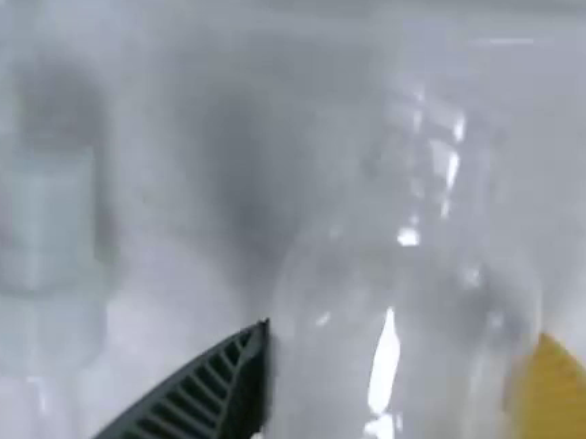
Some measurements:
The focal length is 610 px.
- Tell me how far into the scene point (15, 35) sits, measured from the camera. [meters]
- 0.112 meters
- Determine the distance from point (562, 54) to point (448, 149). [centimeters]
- 2.7 centimeters
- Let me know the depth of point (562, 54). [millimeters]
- 112 millimeters
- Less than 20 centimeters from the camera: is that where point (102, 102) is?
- Yes
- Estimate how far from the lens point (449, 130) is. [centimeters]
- 11.7 centimeters
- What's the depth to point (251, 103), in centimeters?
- 11.6 centimeters
